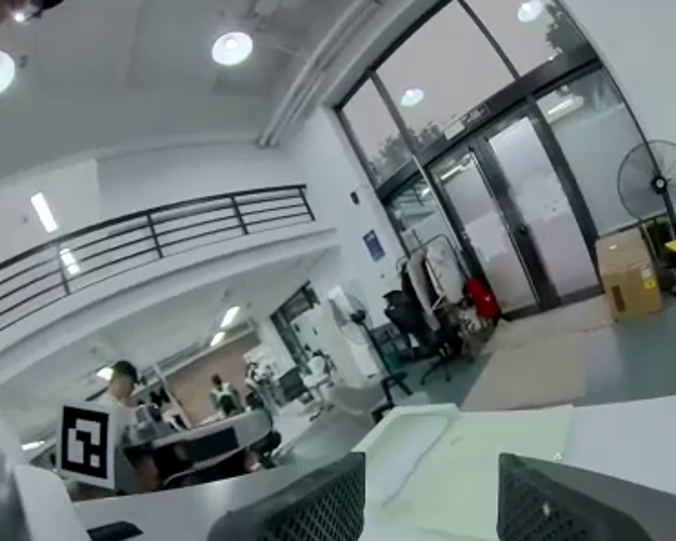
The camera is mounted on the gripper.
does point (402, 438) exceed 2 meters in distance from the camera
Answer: no
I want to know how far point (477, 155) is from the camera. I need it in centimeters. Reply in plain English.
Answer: The distance from the camera to point (477, 155) is 310.9 centimeters.
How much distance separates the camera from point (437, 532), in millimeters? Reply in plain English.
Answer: From the viewpoint of this photo, point (437, 532) is 298 millimeters away.
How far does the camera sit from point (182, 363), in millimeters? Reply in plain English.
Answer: The z-distance from the camera to point (182, 363) is 6797 millimeters.
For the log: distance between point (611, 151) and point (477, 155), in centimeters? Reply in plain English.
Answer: The distance separating point (611, 151) and point (477, 155) is roughly 158.0 centimeters.
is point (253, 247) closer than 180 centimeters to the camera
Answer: no
